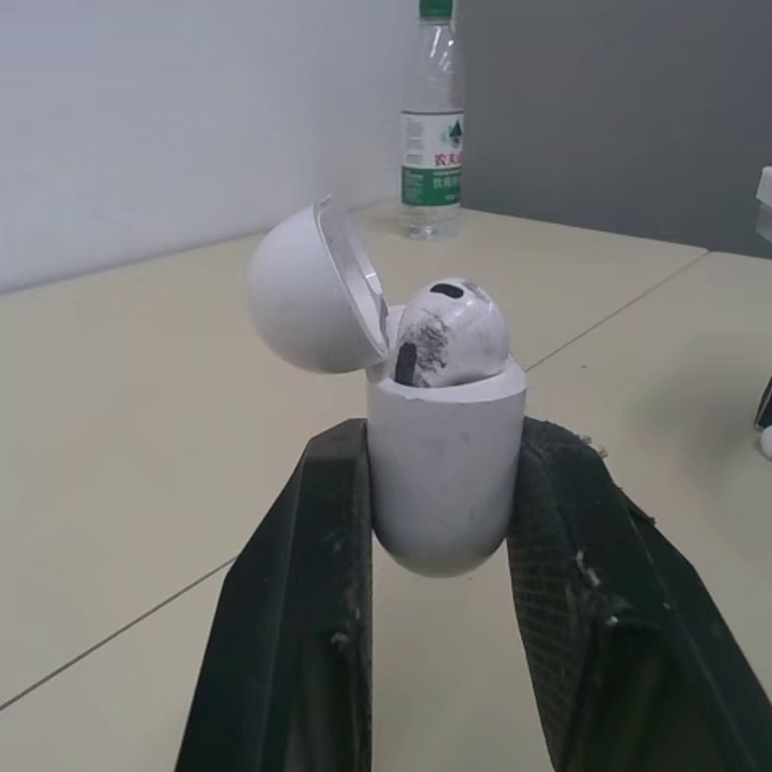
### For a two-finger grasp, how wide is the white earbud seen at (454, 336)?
About 13mm

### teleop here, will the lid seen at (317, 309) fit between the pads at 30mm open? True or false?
True

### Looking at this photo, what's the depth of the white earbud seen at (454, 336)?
About 73mm

